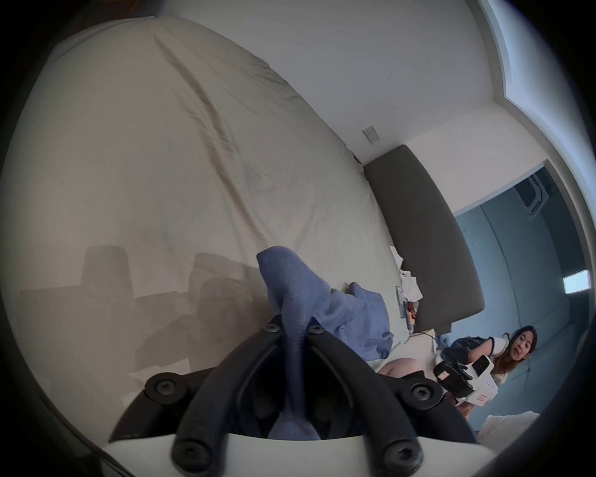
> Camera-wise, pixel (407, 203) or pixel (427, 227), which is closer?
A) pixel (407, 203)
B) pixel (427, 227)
B
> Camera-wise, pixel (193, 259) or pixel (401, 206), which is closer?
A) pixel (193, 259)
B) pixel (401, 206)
A
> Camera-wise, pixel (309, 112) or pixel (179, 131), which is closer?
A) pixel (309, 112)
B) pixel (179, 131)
B
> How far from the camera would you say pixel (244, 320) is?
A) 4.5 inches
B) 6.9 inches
B
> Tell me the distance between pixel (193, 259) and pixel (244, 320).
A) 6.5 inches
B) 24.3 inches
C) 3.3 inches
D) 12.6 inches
C
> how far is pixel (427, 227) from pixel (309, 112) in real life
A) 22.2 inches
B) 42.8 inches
B
